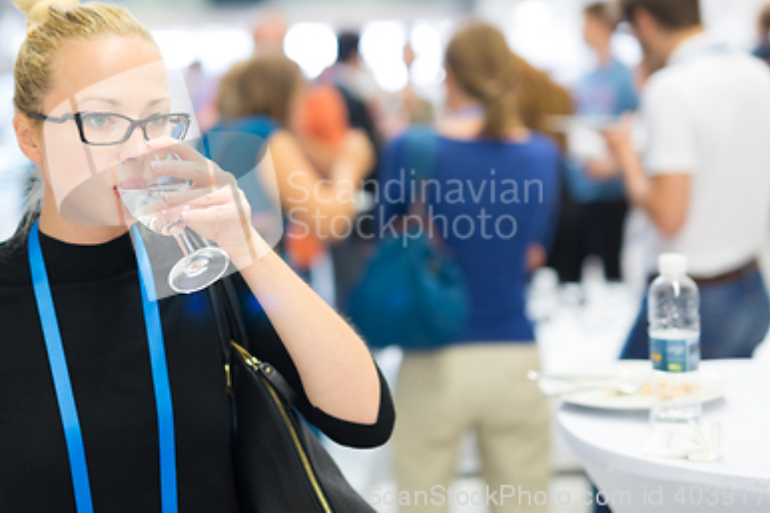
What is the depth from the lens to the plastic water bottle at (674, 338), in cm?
134.7
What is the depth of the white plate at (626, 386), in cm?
138.4
